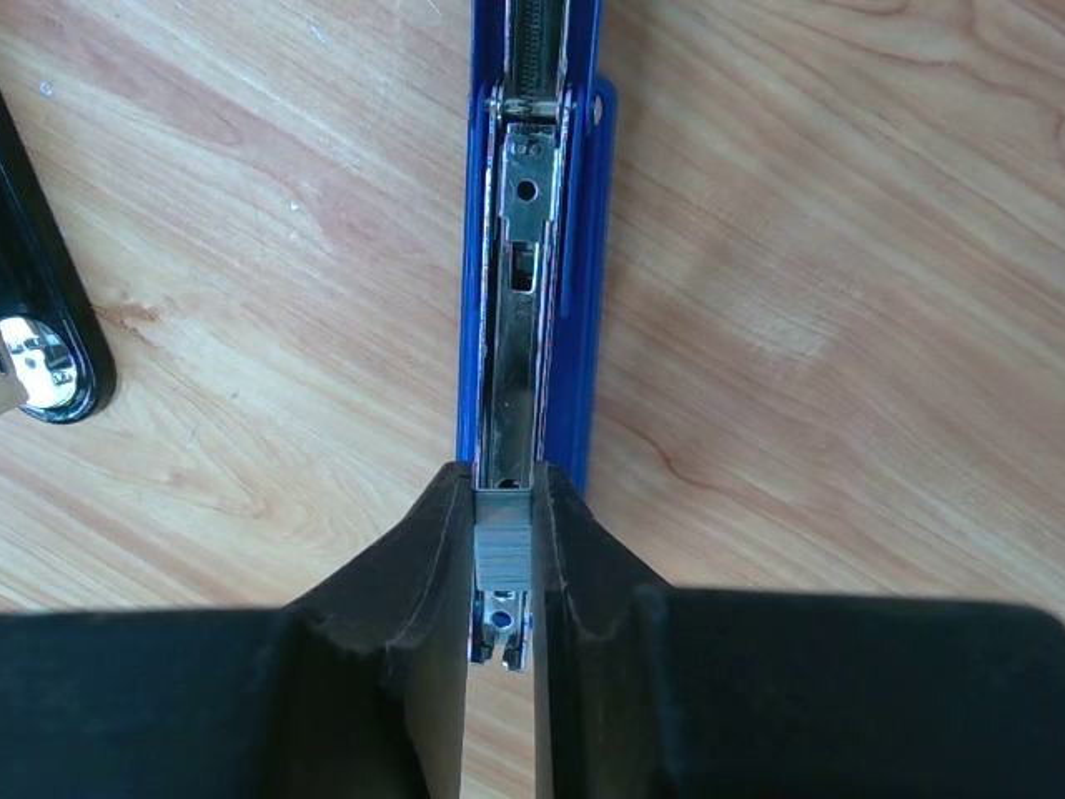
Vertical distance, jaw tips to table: 1.9 inches
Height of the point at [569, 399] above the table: 0.7 inches
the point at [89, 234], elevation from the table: 0.0 inches
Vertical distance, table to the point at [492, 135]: 1.2 inches
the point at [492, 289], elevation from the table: 1.4 inches
